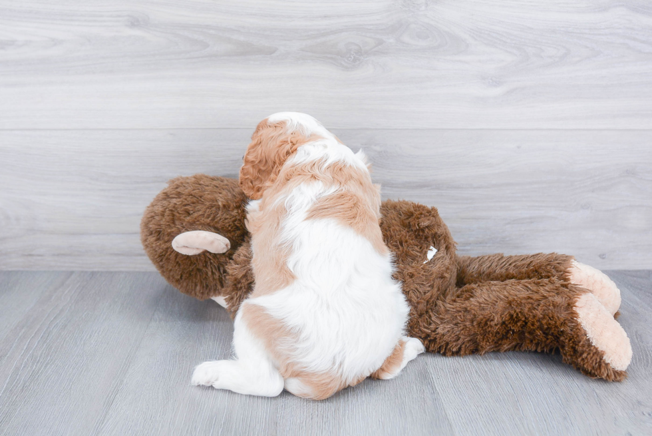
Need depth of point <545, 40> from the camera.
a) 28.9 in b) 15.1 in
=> a
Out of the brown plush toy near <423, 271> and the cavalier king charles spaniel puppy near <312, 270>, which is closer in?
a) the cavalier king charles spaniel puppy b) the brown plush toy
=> a
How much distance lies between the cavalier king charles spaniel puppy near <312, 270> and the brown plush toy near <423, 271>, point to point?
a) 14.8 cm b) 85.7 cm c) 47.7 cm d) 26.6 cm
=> a
